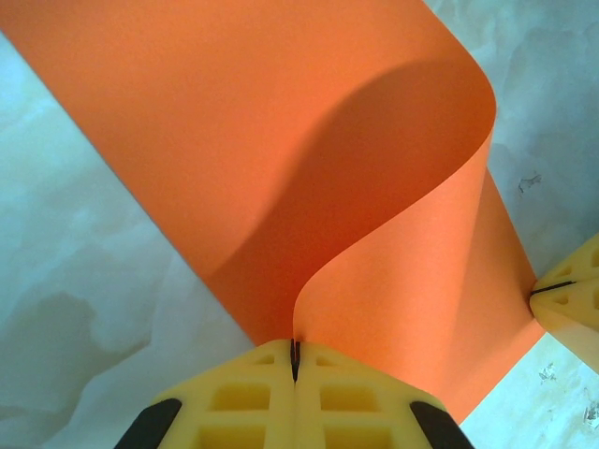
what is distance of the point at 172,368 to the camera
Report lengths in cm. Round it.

About 10 cm from the camera.

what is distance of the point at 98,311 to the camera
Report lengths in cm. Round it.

About 9 cm from the camera.

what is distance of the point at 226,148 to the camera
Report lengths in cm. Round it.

About 10 cm from the camera.

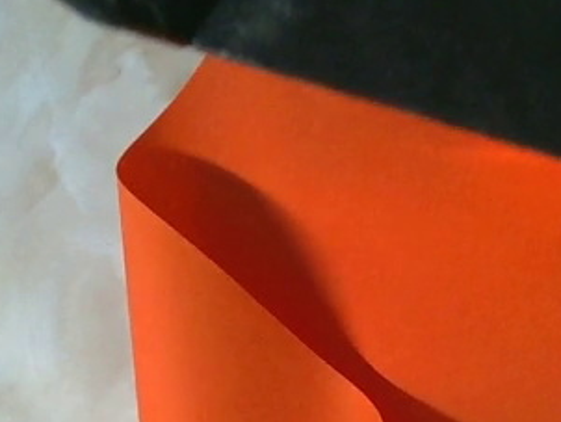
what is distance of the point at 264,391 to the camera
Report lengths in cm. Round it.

About 11 cm from the camera.

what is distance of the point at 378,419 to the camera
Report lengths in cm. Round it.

About 10 cm from the camera.

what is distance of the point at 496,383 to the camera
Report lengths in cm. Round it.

About 9 cm from the camera.

